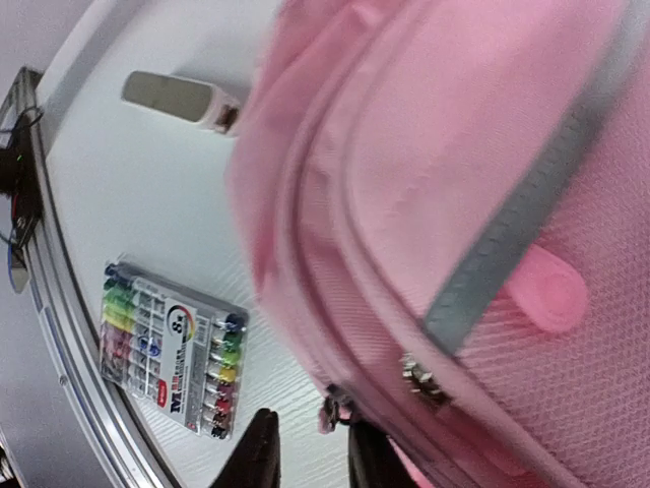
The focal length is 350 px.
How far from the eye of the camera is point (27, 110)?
372mm

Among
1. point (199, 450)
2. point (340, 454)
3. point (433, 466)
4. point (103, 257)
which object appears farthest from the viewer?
point (103, 257)

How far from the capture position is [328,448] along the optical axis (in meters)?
0.19

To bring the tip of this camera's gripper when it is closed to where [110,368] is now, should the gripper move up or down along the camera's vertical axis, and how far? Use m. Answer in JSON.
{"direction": "down", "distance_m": 0.057}

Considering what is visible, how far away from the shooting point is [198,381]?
0.22m

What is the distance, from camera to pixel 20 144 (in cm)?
34.4

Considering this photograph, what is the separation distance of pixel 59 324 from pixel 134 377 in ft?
0.45

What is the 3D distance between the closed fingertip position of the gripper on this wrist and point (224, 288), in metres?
0.15

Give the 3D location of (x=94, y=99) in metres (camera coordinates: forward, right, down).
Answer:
(0.307, -0.243, -0.159)

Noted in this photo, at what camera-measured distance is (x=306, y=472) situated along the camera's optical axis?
0.653 ft

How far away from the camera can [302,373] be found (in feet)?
0.66

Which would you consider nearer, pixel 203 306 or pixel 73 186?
pixel 203 306

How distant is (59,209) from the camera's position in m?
0.32

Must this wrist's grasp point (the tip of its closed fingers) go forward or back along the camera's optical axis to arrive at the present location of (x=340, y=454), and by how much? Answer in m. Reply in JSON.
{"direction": "forward", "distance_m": 0.098}

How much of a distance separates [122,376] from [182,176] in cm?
17.5

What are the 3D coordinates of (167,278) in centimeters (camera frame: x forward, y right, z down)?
(24.6, -11.3, 2.5)

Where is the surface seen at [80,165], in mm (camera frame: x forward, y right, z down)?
(306, -251, -84)

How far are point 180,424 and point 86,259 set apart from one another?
18.0cm

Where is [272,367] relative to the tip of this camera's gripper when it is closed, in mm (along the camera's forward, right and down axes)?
(117, -31, 26)

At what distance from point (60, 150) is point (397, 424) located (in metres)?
0.44

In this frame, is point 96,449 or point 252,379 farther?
point 96,449

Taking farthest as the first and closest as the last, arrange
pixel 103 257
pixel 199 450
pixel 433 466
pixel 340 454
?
pixel 103 257
pixel 199 450
pixel 340 454
pixel 433 466

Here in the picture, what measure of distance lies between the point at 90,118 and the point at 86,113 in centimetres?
1.5

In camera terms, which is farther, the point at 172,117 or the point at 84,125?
the point at 84,125

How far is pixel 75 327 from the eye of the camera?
284 millimetres

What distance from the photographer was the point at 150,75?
21.5 cm

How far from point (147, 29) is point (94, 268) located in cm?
24.4
